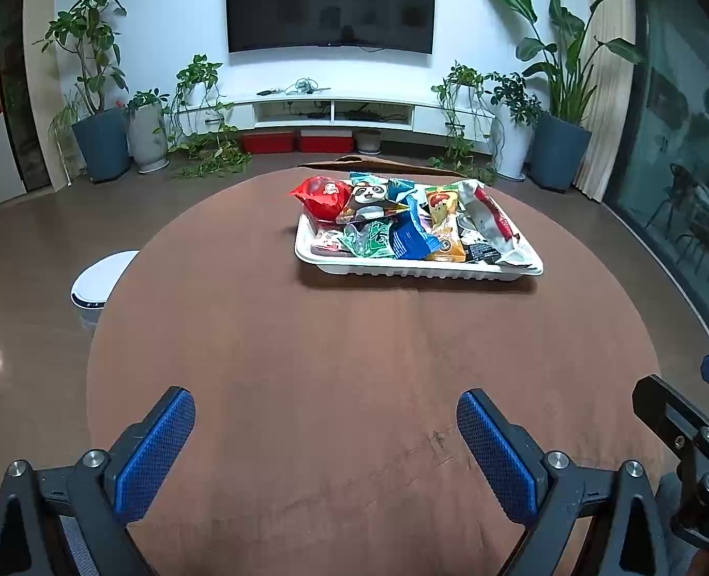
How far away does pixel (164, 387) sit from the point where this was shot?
0.19 meters
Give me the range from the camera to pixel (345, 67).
1.86 meters
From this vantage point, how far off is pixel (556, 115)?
1.92 meters
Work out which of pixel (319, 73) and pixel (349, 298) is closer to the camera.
pixel (349, 298)
